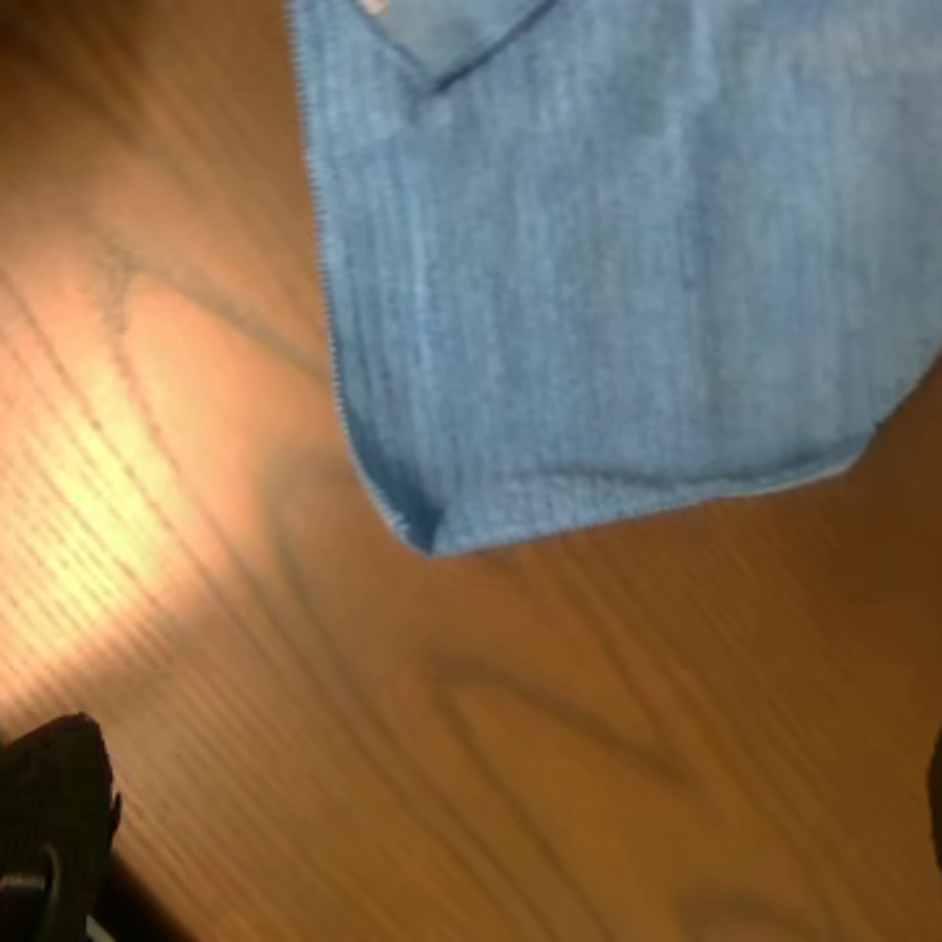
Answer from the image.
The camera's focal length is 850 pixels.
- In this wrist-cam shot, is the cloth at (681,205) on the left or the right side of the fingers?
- Right
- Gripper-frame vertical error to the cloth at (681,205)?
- 3.1cm up
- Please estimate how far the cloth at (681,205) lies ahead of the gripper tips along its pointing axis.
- 23.8cm
